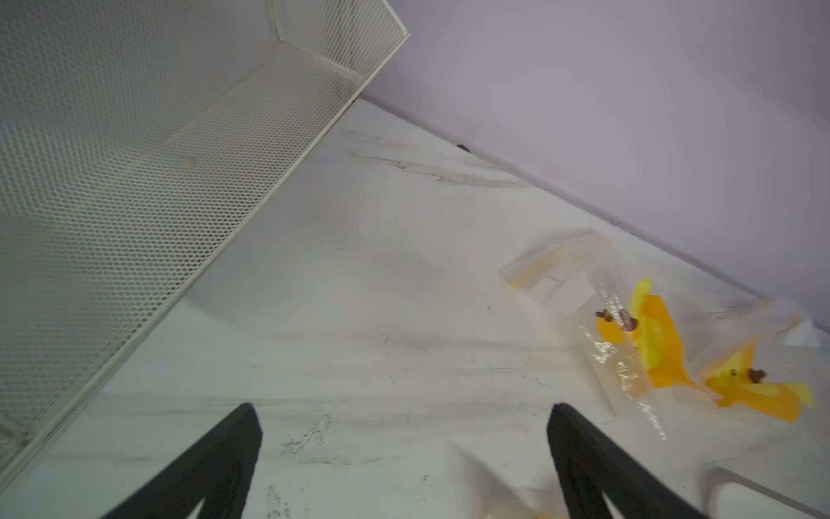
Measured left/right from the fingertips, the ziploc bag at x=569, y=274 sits 18.2 cm right.
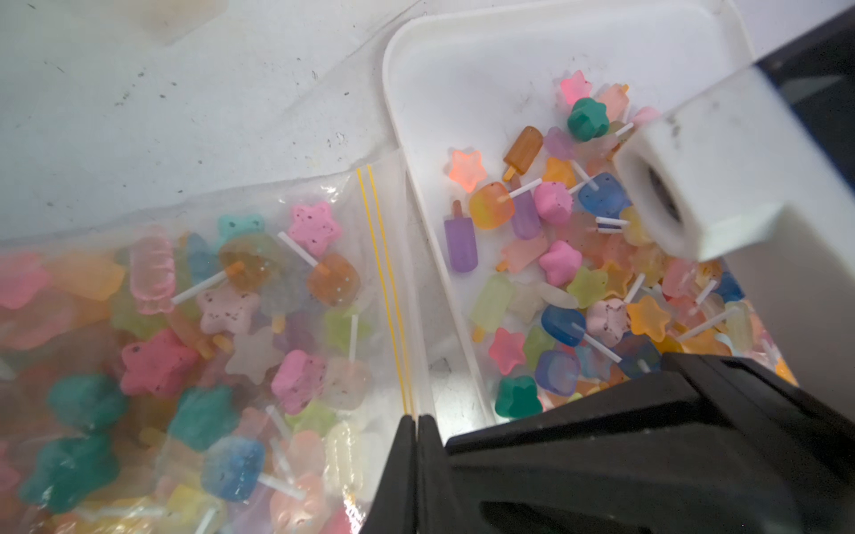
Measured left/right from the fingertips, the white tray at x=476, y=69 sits 3.2 cm right.
